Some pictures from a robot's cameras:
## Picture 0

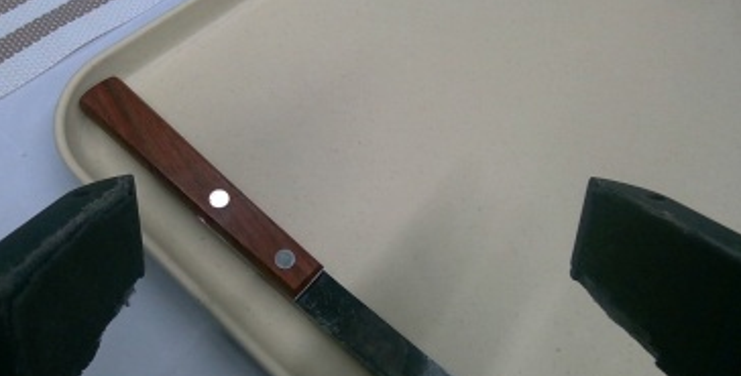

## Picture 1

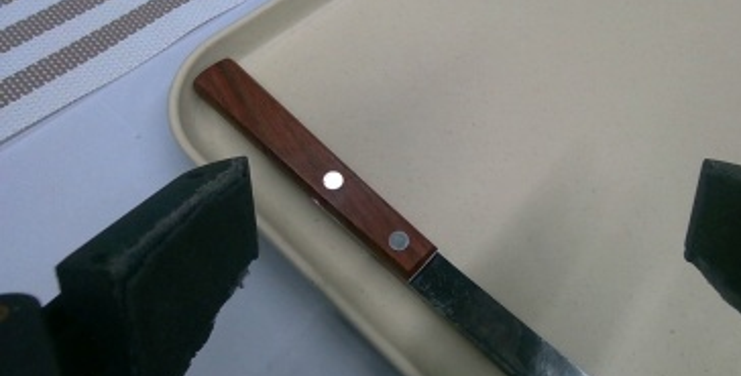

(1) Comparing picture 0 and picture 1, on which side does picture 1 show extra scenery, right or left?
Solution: Left
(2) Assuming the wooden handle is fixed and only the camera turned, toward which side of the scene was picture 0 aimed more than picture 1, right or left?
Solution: Right
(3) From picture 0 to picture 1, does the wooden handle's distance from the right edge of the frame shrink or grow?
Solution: Shrink
